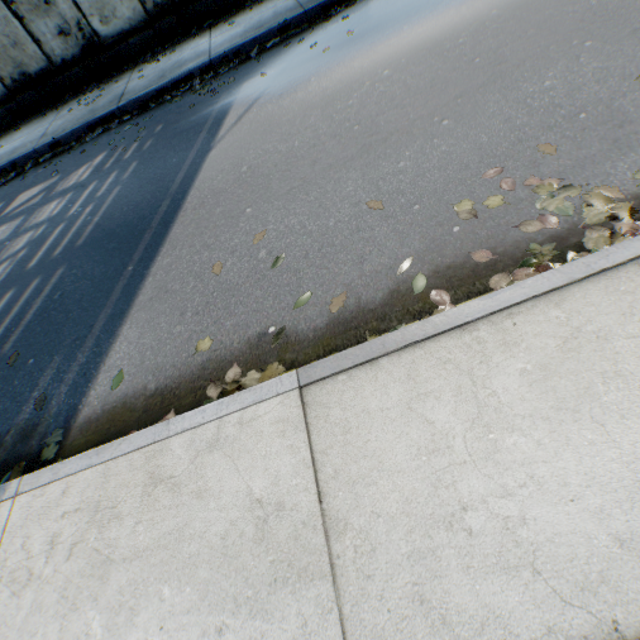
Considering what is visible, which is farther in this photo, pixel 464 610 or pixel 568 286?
pixel 568 286

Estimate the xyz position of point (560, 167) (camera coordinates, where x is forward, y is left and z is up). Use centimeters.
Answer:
(283, -168, 105)

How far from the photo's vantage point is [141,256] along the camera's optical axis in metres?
4.26

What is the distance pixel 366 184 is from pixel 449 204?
868mm

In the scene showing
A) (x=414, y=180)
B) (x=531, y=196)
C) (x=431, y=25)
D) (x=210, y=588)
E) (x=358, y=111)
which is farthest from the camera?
(x=431, y=25)

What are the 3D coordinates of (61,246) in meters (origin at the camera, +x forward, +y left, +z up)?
(5.20, 3.15, 0.88)

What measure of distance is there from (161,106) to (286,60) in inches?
98.3

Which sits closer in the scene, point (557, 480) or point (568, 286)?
point (557, 480)

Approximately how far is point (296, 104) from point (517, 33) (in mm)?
2577

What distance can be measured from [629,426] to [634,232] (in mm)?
1349

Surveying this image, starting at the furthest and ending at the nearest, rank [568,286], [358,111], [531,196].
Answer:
[358,111] > [531,196] > [568,286]

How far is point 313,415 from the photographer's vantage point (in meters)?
2.00

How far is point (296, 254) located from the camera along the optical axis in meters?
3.29

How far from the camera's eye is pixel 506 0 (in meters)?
5.10

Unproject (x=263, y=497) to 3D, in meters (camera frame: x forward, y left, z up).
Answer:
(1.81, 0.25, -0.82)

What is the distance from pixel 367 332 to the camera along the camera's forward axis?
8.18 feet

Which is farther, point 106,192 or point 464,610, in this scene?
point 106,192

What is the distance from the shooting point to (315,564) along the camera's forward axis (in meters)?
1.54

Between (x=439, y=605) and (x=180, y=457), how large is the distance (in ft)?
4.75

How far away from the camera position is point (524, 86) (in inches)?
145

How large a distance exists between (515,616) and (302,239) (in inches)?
111

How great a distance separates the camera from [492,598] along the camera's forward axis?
1260 mm

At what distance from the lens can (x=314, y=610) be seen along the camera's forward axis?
1432 mm
